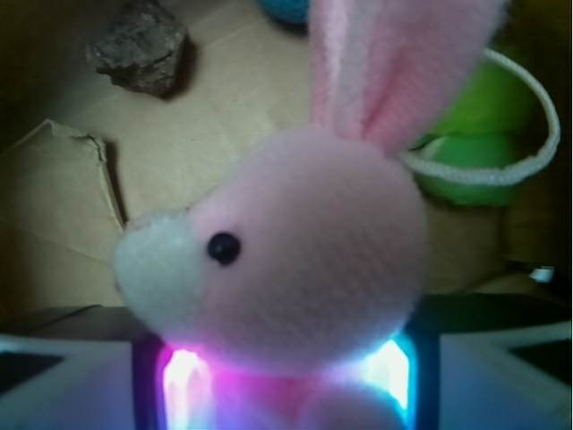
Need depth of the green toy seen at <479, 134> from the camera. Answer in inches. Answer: 4.2 in, roughly.
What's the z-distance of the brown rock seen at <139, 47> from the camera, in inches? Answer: I'd say 4.0 in.
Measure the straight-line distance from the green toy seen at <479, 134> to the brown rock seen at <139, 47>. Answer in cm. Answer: Just about 12.9 cm.
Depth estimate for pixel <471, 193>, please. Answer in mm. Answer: Around 115 mm.
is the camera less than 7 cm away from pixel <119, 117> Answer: no
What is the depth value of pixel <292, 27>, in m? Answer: Pixel <292, 27> sits about 0.119 m away.
